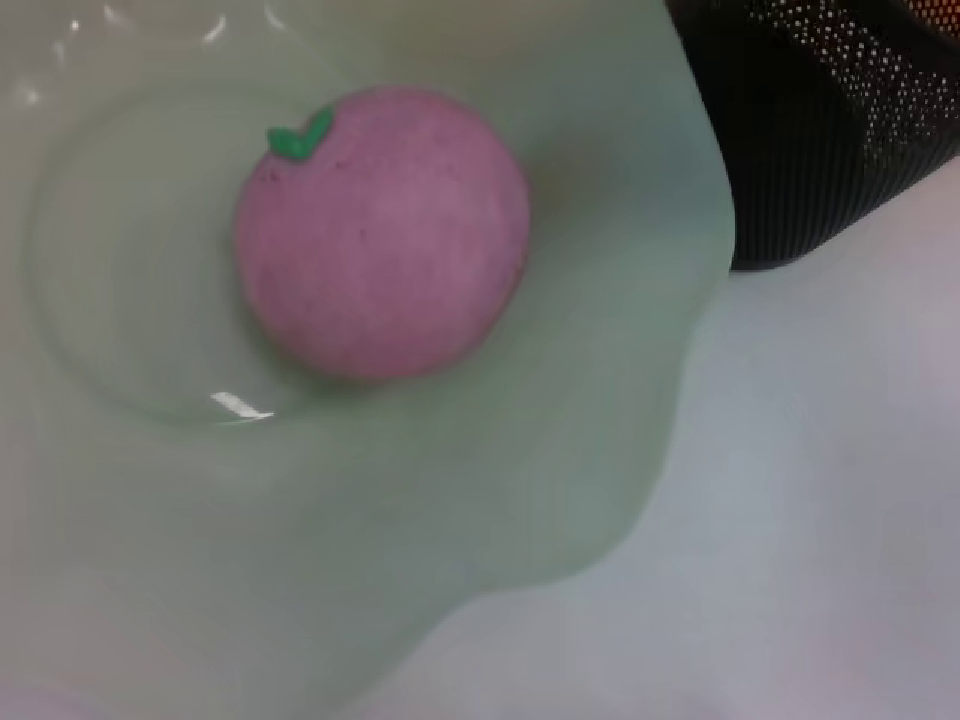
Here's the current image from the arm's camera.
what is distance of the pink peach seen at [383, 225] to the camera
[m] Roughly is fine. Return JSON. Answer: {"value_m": 0.18}
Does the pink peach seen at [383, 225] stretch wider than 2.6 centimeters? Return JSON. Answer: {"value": true}
